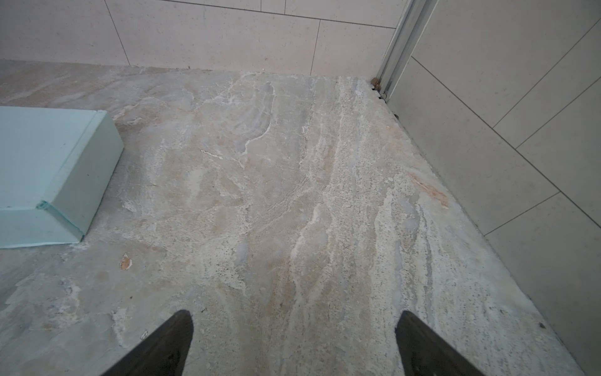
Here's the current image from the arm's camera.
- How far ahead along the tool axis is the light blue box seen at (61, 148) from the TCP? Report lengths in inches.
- approx. 4 inches
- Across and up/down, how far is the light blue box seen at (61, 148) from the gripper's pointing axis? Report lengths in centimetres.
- 18 centimetres left and 5 centimetres up
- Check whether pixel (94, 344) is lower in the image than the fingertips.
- yes
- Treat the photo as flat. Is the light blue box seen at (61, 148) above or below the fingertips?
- above
